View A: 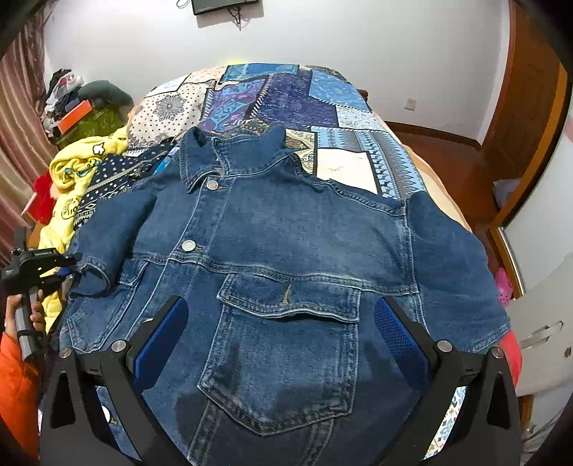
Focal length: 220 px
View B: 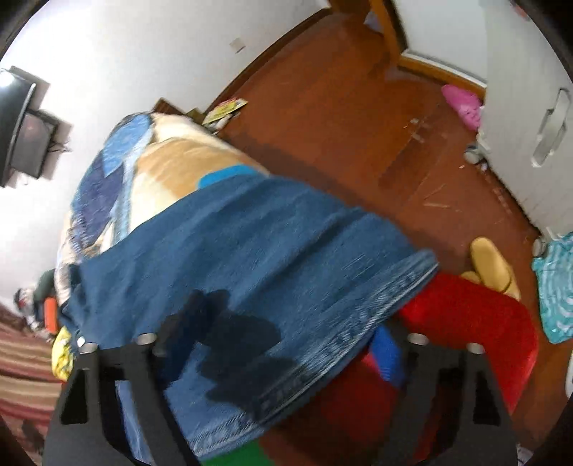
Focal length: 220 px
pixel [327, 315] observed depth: 8.9 cm
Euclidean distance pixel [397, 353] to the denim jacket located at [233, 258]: 9.2 cm
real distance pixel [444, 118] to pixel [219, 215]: 82.2 cm
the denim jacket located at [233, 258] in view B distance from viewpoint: 11.8 cm
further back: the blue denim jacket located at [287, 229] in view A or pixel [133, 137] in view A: Pixel [133, 137] in view A
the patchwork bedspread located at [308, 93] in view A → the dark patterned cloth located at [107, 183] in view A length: 56.7 cm
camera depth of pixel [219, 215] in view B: 13.0 cm
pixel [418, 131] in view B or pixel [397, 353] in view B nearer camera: Pixel [397, 353] in view B
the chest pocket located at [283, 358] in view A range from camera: 15.1 cm
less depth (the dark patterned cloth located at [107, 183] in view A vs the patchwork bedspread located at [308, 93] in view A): The dark patterned cloth
